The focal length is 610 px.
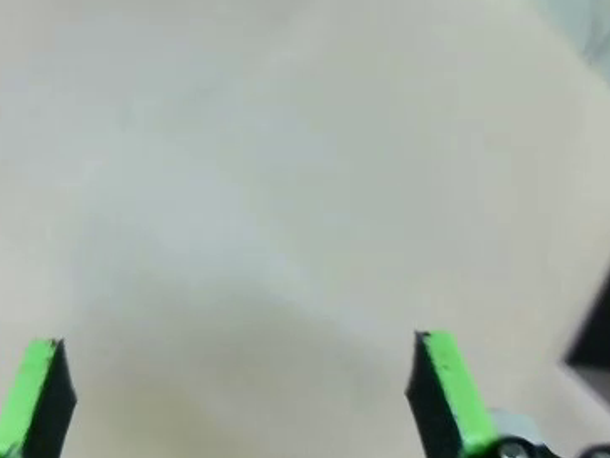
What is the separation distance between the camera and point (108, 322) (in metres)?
0.277

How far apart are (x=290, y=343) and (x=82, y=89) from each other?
0.162 m

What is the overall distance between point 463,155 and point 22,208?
0.768 feet

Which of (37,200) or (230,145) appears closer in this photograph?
(37,200)

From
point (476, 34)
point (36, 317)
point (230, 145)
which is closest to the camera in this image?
point (36, 317)

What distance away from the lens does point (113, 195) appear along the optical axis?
28.1cm

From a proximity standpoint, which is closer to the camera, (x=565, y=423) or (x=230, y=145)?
(x=230, y=145)

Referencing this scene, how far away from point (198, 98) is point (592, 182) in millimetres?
247

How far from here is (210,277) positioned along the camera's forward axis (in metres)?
0.292

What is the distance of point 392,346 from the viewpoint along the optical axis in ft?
1.035

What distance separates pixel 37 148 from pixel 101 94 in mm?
41

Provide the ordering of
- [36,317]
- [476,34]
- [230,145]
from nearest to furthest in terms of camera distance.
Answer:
[36,317]
[230,145]
[476,34]

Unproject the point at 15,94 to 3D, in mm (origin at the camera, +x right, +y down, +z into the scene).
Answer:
(-140, -66, 270)

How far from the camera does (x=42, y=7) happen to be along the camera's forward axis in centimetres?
27.5

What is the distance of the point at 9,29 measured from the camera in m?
0.270

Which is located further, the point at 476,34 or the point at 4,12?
the point at 476,34

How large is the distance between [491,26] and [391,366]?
0.206m

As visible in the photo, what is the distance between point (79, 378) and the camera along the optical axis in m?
0.272

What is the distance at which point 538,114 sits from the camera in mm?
350

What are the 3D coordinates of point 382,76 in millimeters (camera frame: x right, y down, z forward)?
(43, -82, 323)

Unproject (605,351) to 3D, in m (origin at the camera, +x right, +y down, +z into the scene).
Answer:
(0.174, 0.070, 0.318)

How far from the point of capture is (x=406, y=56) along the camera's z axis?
32.7 centimetres

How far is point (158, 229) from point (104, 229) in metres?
0.026
